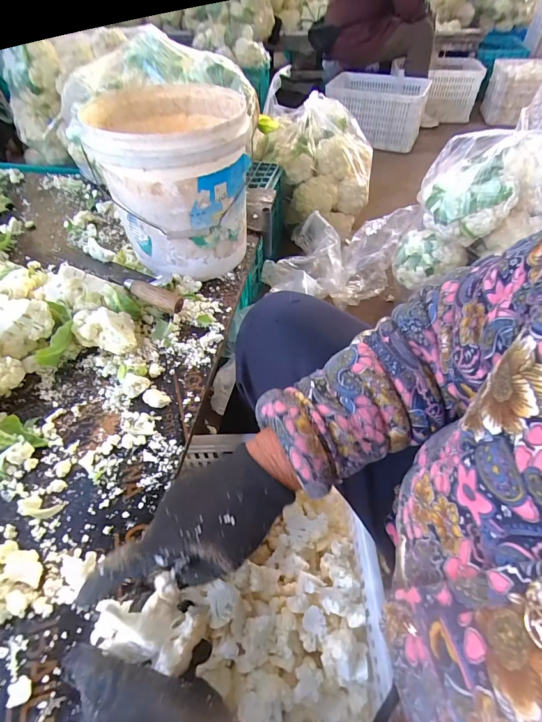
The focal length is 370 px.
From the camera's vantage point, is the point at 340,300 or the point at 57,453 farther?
the point at 340,300

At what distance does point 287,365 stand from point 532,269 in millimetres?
269

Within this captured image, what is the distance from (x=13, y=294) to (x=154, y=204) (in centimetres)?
29.8

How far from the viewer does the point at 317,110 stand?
4.190 ft

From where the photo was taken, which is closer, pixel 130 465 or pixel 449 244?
pixel 130 465

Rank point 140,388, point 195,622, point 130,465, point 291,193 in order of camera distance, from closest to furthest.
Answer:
point 195,622, point 130,465, point 140,388, point 291,193

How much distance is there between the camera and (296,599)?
492 mm

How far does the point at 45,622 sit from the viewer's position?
0.361 metres

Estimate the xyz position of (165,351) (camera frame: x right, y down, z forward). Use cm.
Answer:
(-17.0, -1.6, 58.7)

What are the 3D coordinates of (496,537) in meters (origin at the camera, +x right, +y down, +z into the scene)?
(0.113, 0.088, 0.183)

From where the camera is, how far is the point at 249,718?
437 mm

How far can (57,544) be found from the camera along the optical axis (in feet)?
1.330

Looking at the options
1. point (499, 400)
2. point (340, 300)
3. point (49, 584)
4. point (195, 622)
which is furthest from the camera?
point (340, 300)

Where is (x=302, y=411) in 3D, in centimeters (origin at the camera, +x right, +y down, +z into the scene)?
(2.5, 4.1, 29.5)

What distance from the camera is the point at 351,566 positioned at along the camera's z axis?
1.714 ft

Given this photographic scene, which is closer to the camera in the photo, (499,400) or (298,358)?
(499,400)

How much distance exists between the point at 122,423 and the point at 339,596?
14.83 inches

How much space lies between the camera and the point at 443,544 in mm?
215

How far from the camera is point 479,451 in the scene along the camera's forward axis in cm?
19.4

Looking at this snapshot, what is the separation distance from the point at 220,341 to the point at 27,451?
30.3 centimetres

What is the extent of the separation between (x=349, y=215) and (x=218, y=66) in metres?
0.728

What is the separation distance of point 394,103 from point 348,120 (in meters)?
0.909

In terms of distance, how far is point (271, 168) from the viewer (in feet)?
4.000
